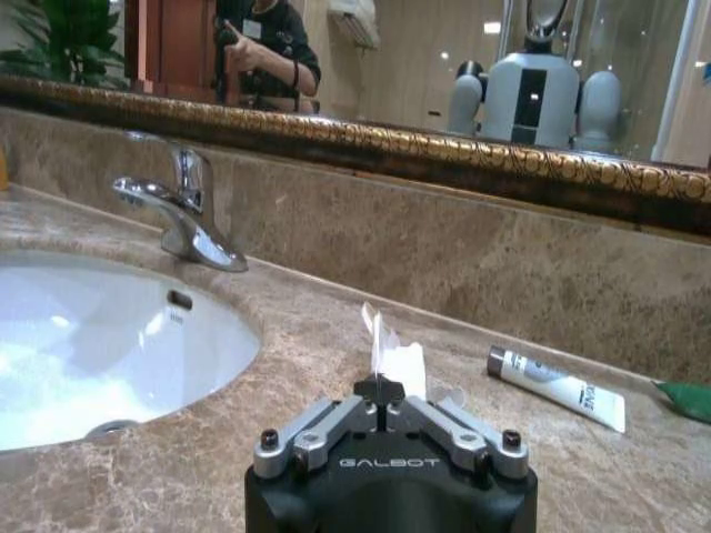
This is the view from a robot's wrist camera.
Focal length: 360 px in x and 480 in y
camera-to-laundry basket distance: not in this picture
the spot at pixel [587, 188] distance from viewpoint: 0.409 m
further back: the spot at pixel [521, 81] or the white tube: the spot at pixel [521, 81]
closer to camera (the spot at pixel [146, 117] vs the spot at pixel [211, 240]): the spot at pixel [211, 240]
